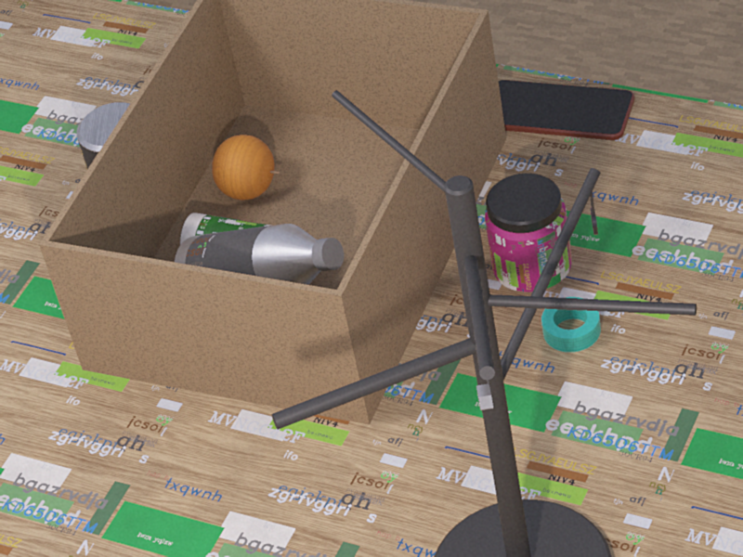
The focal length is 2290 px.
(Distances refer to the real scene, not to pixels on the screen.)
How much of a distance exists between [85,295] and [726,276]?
605 mm

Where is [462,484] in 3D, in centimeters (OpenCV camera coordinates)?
(8.1, 18.3, 203.9)

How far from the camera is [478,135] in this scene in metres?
2.27

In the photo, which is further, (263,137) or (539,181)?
(263,137)

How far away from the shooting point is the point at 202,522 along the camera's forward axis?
2052mm

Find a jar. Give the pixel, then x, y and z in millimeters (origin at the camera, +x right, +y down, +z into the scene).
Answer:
(525, 229), at (143, -45, 2134)

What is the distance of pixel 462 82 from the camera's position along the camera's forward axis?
7.220 feet

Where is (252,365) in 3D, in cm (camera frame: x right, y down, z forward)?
(-11.0, 8.0, 210.5)

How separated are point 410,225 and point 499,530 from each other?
0.31 metres

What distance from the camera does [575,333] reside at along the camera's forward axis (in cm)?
212.2

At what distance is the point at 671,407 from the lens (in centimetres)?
206.7

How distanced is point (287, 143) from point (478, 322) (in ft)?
2.86

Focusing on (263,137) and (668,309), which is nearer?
(668,309)

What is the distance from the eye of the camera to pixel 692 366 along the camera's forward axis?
2098 millimetres

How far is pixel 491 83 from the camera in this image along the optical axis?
2.28 metres

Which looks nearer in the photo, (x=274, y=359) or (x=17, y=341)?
(x=274, y=359)

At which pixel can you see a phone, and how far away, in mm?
[565,110], 2363 mm

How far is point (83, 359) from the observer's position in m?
2.20

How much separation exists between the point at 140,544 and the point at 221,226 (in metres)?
0.36
